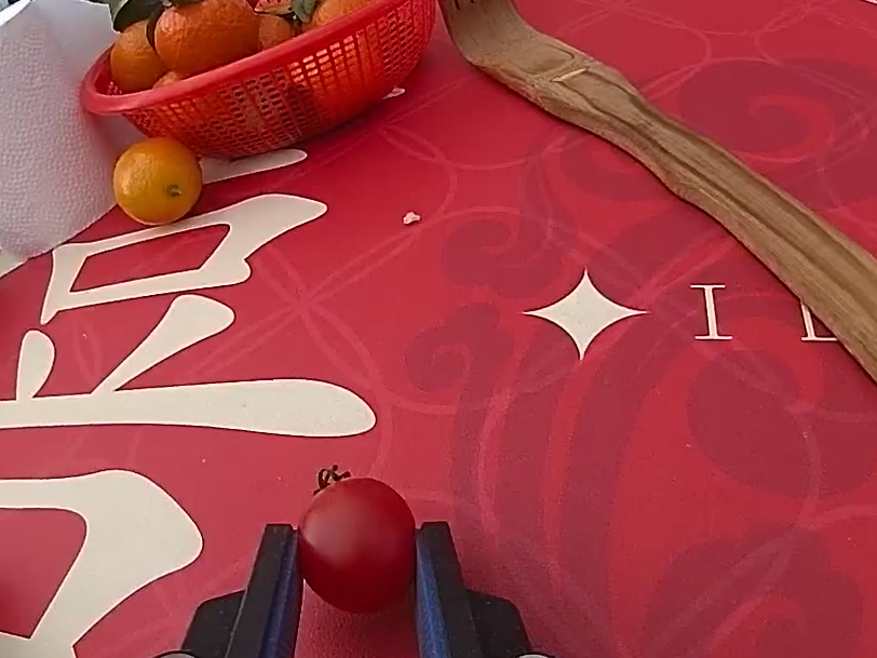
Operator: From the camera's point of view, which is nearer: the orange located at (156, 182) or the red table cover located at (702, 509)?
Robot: the red table cover
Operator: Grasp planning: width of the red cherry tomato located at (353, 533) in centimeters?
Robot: 2.1 cm
